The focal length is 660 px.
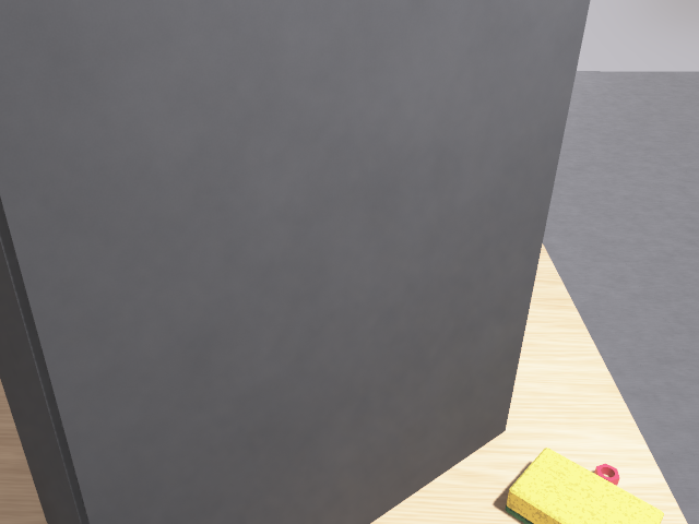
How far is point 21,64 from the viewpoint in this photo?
25.6 centimetres

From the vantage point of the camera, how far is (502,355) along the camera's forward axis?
630mm

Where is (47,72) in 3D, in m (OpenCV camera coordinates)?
(-0.124, -0.078, 0.264)

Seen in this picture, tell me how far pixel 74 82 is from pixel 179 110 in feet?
0.17

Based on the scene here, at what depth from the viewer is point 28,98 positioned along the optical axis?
0.863 feet

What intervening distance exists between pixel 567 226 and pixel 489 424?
2.29 metres

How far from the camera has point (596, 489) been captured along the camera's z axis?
1.988ft

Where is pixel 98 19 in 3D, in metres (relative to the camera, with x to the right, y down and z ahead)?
(-0.104, -0.101, 0.269)

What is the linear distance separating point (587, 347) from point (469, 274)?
1.212 ft

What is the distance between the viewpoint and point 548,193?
562 mm

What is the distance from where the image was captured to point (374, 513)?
0.60 meters

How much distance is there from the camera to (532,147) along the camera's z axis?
51.8cm

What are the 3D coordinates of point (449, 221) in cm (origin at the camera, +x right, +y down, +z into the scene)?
(7.2, -3.0, 48.7)

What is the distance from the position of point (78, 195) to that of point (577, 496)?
1.656ft

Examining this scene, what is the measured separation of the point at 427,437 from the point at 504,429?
0.14 metres

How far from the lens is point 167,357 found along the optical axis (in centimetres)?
36.7

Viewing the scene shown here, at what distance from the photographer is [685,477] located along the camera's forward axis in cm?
167.3
